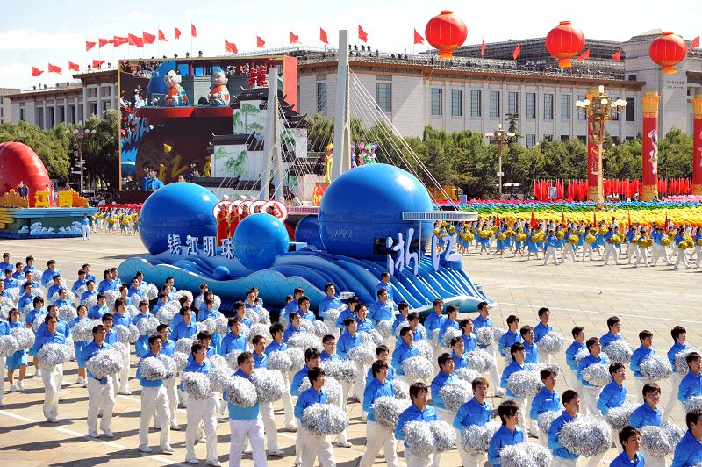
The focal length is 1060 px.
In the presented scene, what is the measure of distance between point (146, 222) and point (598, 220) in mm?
31694

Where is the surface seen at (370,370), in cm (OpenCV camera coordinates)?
(27, 190, 1478)

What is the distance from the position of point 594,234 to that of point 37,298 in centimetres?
2882

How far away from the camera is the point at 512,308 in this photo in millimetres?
26766

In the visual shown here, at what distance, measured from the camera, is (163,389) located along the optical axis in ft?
45.3

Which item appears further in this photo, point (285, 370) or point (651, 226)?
point (651, 226)

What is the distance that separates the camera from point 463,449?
11.0 metres

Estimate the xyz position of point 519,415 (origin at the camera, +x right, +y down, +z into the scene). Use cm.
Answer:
(201, 216, 1262)

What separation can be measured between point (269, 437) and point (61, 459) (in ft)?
8.47

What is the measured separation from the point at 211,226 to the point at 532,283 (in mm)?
10287

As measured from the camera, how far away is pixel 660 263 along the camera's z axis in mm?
41000

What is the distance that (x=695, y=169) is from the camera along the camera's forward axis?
77.3 metres

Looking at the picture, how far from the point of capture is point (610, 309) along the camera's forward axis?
1046 inches

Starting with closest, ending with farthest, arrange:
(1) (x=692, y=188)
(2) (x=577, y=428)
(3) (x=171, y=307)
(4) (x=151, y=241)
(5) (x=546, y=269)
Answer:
(2) (x=577, y=428), (3) (x=171, y=307), (4) (x=151, y=241), (5) (x=546, y=269), (1) (x=692, y=188)

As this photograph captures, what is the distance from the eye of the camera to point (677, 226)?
52.7 meters

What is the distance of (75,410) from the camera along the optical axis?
1589 centimetres

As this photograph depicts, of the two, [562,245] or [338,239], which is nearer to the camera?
[338,239]

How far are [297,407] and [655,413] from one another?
383cm

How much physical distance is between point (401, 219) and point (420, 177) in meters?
54.0

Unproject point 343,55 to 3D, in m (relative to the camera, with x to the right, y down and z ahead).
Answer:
(-0.22, -5.31, 31.80)

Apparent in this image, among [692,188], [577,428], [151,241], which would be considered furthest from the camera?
[692,188]

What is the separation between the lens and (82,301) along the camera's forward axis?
20.2 m

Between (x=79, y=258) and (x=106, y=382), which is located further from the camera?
(x=79, y=258)
